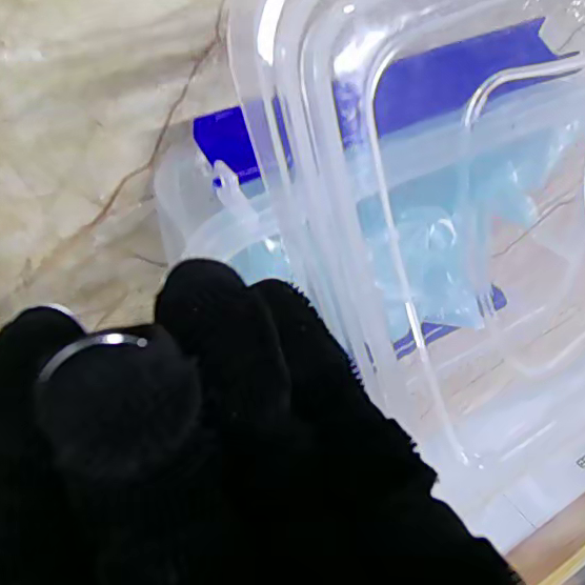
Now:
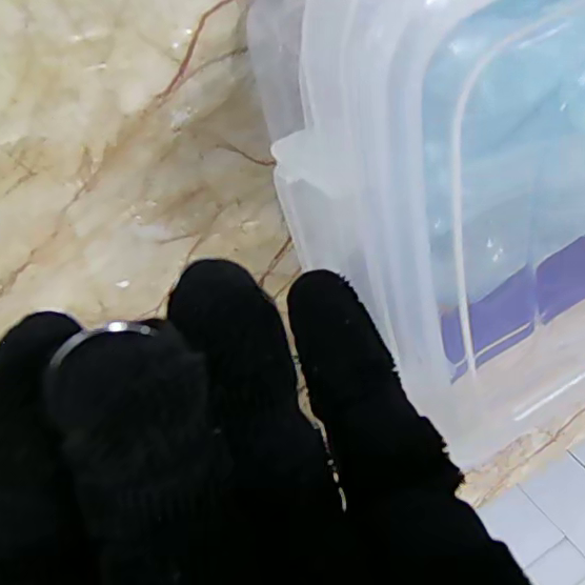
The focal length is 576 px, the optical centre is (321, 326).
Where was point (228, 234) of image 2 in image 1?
[129, 309]
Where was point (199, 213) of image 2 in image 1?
[109, 297]
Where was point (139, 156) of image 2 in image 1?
[67, 263]
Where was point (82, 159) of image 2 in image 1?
[24, 266]
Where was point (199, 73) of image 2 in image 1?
[118, 212]
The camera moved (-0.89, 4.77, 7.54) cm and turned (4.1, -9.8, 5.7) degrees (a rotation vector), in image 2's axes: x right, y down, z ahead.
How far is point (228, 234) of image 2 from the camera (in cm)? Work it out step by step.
Match in image 1: (129, 309)
Lens distortion: small
With the camera's turn undone = (129, 309) rotated by (-4.1, 9.8, -5.7) degrees = (235, 364)
Disparity in y = 364 - 234 = 130 px
Pixels from centre = 364 - 326 = 38 px
Depth = (focal length * move down - pixels from centre * move ahead) / disparity = (576 * 4.77 - 38 * 7.54) / 130 = (2747.52 - 286.52) / 130 = 2461 / 130 = 18.9 cm
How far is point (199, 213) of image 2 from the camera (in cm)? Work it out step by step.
Match in image 1: (109, 297)
Lens distortion: small
With the camera's turn undone = (109, 297) rotated by (-4.1, 9.8, -5.7) degrees = (215, 354)
Disparity in y = 354 - 213 = 141 px
Pixels from centre = 354 - 326 = 28 px
Depth = (focal length * move down - pixels from centre * move ahead) / disparity = (576 * 4.77 - 28 * 7.54) / 141 = (2747.52 - 211.12) / 141 = 2536.4 / 141 = 18.0 cm
